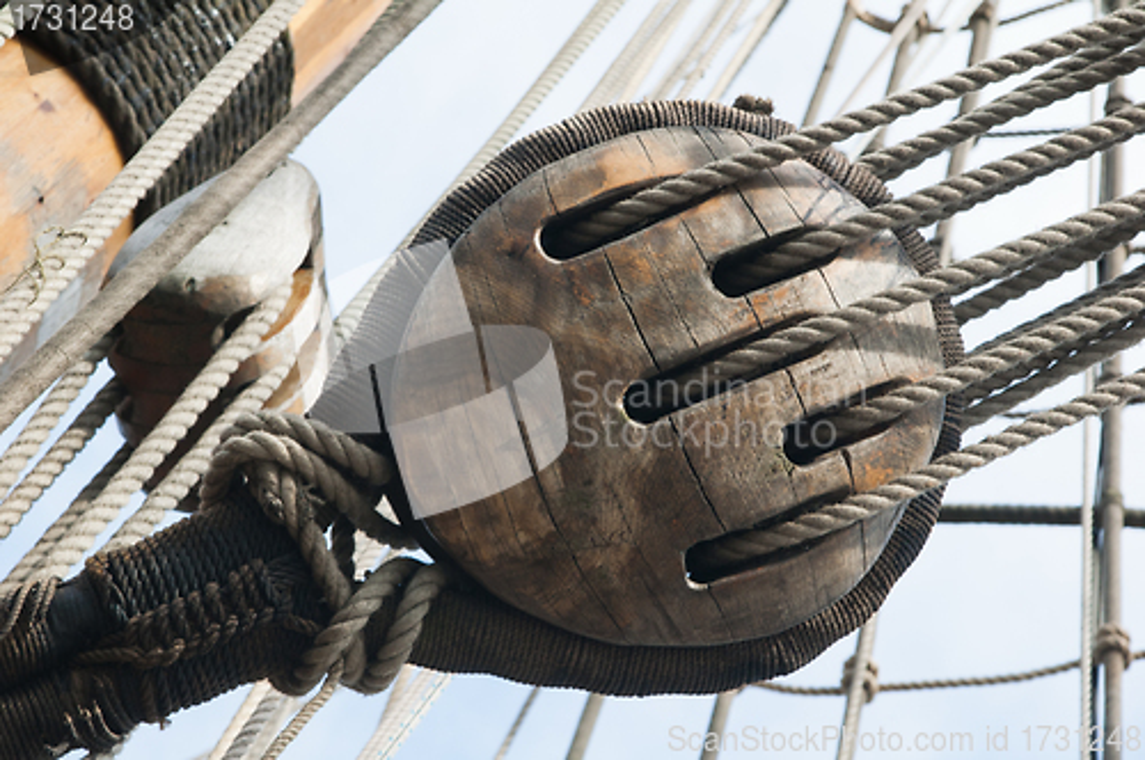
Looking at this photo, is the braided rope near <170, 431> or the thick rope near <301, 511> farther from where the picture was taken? braided rope
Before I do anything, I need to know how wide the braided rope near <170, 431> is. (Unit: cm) 2.0
